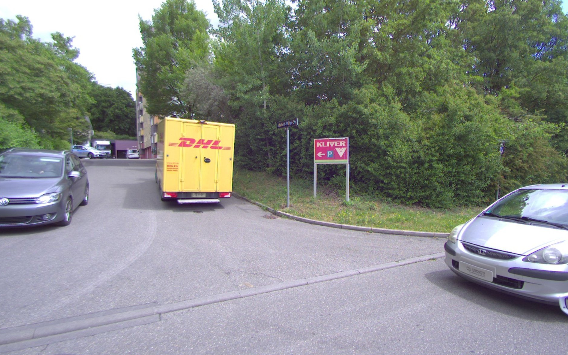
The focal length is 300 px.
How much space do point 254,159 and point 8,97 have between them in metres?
10.6

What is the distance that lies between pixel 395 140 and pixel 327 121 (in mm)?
2404

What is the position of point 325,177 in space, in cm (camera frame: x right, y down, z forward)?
(168, 0, 1210)

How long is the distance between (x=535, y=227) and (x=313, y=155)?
6.70 m

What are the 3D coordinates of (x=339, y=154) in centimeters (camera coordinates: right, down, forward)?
(180, -72, 958)

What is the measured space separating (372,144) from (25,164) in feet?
33.6

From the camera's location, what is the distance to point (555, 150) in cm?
1562

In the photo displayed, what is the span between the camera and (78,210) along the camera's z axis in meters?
8.04

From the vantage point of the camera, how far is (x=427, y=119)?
1004 centimetres

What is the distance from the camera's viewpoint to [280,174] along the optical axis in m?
13.3

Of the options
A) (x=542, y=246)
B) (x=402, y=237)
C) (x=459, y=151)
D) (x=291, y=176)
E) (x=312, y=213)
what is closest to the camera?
(x=542, y=246)

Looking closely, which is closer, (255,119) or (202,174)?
(202,174)

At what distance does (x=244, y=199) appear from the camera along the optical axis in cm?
1118

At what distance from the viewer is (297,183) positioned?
11751 millimetres

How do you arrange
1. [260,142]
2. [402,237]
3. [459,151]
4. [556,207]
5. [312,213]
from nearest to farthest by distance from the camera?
[556,207] → [402,237] → [312,213] → [459,151] → [260,142]

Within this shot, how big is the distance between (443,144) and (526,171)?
21.9ft

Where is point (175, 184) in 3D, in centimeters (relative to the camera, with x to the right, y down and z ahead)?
(-314, 19, 860)

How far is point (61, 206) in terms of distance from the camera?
6408 mm

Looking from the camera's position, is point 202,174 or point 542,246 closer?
point 542,246

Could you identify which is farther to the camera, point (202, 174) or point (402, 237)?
point (202, 174)

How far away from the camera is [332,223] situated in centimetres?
802

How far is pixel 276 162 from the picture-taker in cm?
1286

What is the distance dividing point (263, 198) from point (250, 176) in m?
3.10
